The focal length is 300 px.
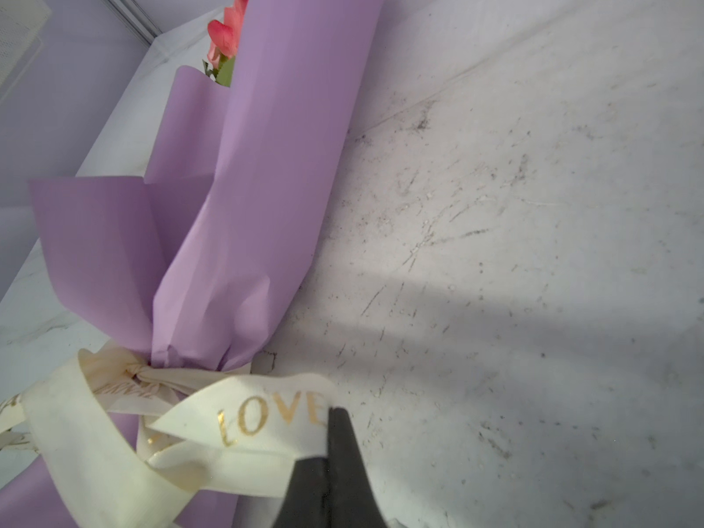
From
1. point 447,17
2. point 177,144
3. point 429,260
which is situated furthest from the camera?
point 447,17

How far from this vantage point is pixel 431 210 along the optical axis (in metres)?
0.187

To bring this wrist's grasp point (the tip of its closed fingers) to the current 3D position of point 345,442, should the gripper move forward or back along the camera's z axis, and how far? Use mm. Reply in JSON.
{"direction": "back", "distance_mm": 17}

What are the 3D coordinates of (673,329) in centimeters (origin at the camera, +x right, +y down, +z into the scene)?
(12.4, 2.4, 12.9)

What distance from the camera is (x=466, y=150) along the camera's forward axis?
19.2 centimetres

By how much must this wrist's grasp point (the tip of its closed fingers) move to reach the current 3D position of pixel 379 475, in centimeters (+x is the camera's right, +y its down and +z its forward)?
(2.3, 4.8, 5.3)

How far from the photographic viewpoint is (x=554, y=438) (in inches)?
5.13

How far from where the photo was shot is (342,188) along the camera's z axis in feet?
0.722

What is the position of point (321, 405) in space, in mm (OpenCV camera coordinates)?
(-9, 38, 86)

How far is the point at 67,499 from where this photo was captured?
9.6cm

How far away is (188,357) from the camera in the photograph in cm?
13.8

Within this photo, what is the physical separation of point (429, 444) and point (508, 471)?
3.2cm

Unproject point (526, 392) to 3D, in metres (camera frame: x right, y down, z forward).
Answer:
(0.075, 0.052, 0.139)

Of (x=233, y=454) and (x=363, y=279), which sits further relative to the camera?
(x=363, y=279)

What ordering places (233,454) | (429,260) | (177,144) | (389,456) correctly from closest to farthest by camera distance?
1. (233,454)
2. (389,456)
3. (429,260)
4. (177,144)

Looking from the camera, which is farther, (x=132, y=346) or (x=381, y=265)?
(x=381, y=265)

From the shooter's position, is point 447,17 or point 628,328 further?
point 447,17

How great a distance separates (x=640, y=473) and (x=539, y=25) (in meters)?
0.233

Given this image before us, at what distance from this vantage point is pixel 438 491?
138mm

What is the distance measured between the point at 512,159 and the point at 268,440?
18.1cm

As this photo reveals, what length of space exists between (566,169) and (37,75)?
75.2cm

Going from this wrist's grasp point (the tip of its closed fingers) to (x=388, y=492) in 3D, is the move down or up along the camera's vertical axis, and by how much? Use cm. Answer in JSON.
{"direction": "down", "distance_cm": 5.2}

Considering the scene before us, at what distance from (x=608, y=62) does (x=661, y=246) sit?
0.344ft

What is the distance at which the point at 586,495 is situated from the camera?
12.2 cm

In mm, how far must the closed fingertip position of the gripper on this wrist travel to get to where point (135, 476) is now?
67

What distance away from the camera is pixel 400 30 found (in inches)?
10.10

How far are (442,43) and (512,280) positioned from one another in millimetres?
183
